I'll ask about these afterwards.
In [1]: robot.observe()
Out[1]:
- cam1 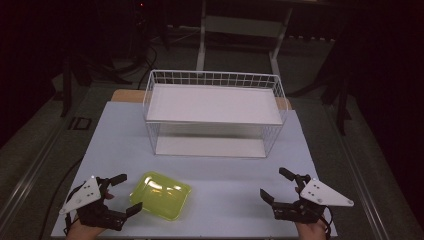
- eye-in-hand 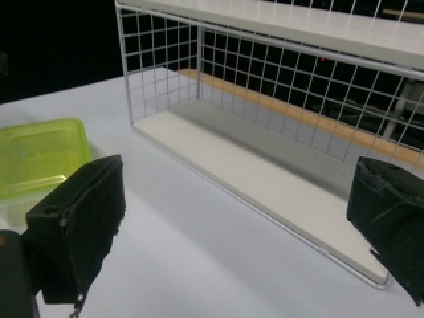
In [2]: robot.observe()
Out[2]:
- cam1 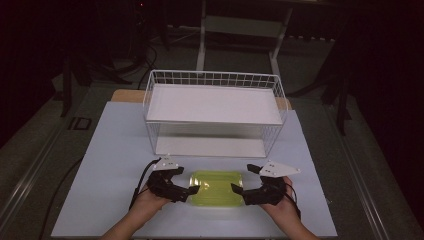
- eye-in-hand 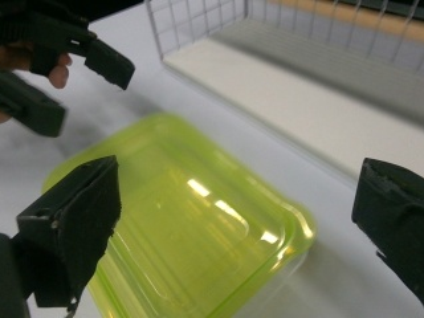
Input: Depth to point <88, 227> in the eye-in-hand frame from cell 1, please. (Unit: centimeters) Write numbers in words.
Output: Seven centimetres.
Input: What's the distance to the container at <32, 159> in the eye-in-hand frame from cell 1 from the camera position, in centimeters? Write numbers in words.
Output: Thirty-seven centimetres.
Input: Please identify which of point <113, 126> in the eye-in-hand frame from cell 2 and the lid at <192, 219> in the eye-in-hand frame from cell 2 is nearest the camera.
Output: The lid at <192, 219> in the eye-in-hand frame from cell 2.
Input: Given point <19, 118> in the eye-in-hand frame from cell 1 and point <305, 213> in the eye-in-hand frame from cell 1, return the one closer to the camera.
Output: Point <305, 213> in the eye-in-hand frame from cell 1.
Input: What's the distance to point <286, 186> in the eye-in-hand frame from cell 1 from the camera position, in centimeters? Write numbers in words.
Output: Thirty-five centimetres.
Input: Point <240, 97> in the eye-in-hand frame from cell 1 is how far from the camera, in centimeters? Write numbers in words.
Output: Fifty-nine centimetres.
